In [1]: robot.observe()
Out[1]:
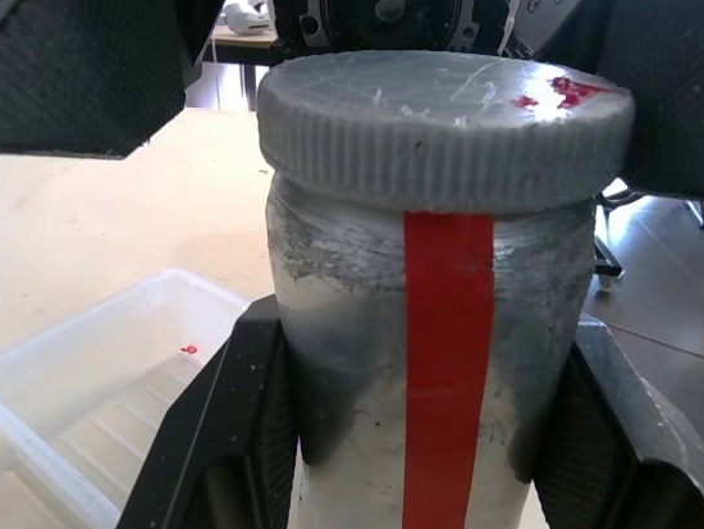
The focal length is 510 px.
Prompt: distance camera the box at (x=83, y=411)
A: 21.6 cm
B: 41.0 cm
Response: A: 21.6 cm

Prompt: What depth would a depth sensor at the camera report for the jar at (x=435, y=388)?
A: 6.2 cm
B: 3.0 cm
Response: A: 6.2 cm

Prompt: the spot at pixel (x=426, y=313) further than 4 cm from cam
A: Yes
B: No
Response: A: Yes

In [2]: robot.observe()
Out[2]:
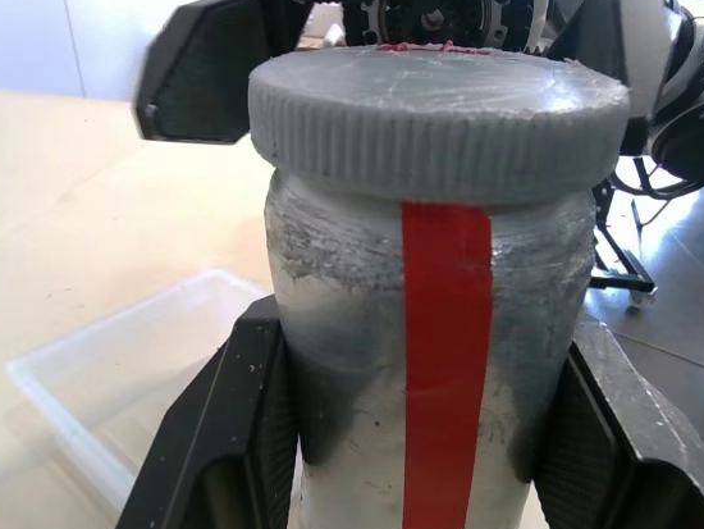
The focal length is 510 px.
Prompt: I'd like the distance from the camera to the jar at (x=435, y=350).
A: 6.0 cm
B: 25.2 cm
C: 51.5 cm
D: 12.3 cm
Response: A: 6.0 cm

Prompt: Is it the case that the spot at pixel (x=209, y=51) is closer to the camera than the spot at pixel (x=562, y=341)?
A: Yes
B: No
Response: B: No

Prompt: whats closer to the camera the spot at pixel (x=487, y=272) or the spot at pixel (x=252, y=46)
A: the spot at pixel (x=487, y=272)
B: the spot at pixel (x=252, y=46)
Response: A: the spot at pixel (x=487, y=272)

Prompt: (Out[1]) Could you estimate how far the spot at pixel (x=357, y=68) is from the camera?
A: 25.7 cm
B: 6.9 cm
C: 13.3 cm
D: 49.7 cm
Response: B: 6.9 cm

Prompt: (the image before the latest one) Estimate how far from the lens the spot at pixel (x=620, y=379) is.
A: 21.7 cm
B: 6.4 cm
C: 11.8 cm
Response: B: 6.4 cm

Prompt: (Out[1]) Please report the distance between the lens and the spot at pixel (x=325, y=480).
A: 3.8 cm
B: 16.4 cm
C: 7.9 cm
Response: C: 7.9 cm

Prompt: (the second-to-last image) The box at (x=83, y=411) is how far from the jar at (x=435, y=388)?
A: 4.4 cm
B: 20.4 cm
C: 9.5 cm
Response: B: 20.4 cm

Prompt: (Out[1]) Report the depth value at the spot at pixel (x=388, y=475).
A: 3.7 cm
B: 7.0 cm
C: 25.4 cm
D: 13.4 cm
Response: B: 7.0 cm

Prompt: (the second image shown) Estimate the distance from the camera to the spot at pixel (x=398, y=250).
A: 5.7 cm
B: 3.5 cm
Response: A: 5.7 cm

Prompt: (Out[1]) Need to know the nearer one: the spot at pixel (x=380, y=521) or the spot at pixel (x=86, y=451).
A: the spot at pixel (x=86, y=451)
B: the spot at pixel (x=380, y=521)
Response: B: the spot at pixel (x=380, y=521)

